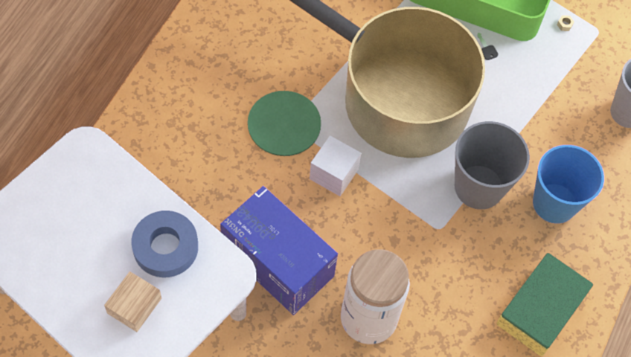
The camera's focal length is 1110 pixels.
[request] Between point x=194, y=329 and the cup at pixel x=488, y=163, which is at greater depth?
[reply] the cup at pixel x=488, y=163
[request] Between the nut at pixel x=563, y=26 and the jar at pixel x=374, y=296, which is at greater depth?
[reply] the nut
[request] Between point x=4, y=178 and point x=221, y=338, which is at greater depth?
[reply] point x=4, y=178
